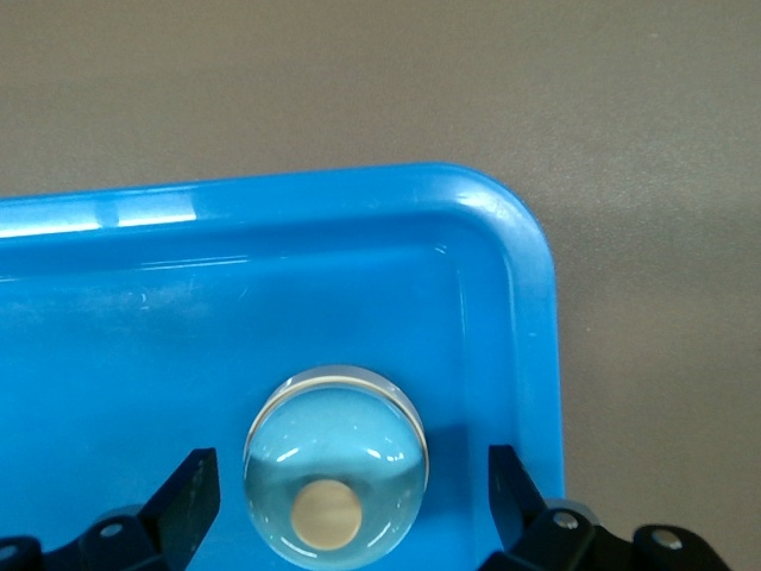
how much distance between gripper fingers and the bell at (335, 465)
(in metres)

0.031 m.

